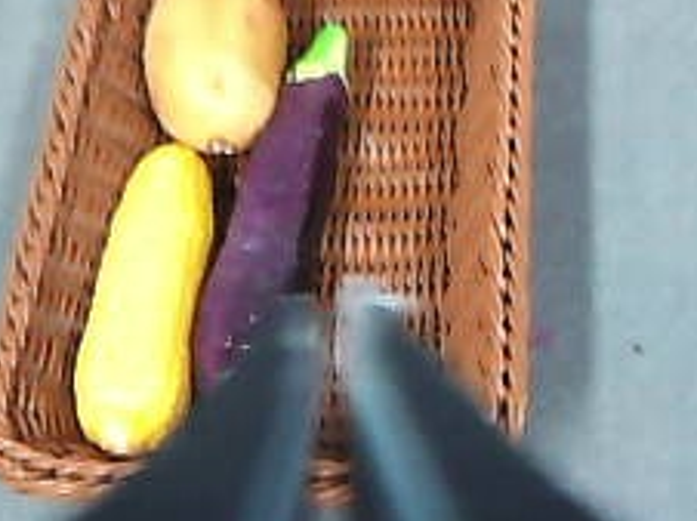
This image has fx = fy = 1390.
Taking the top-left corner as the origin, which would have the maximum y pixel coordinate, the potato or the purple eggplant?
The purple eggplant.

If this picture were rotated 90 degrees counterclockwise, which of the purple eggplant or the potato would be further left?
The potato.

